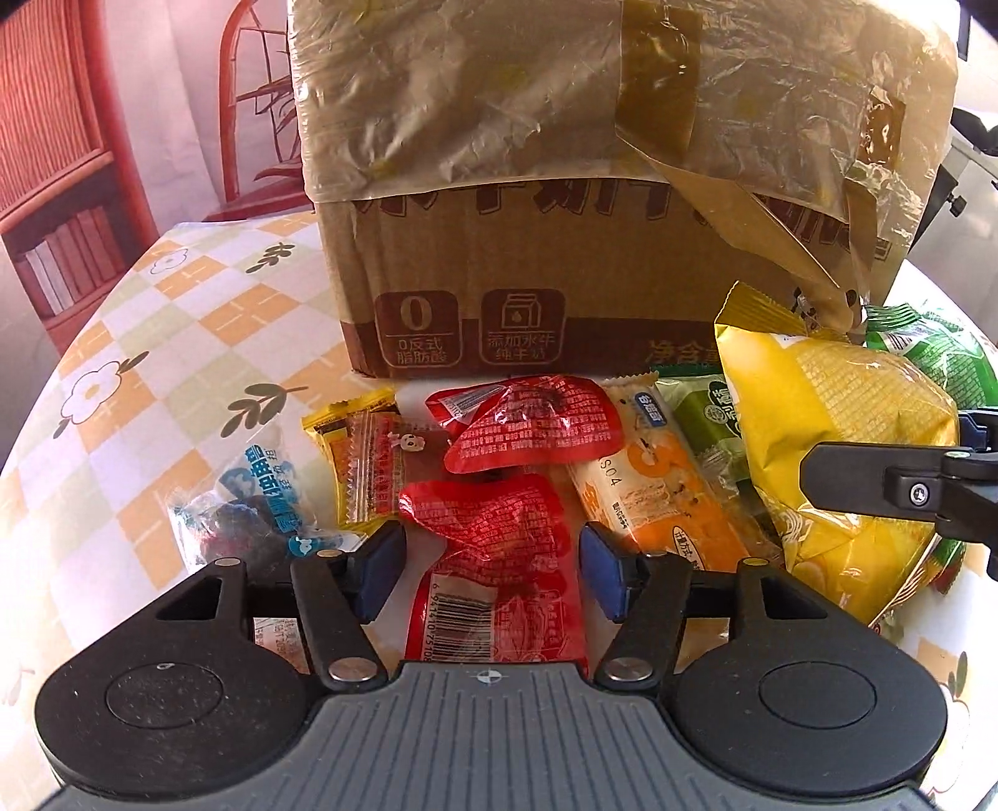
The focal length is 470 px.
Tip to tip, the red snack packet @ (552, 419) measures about 6.4 centimetres.
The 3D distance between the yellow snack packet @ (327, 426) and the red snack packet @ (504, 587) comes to 9.8 centimetres.
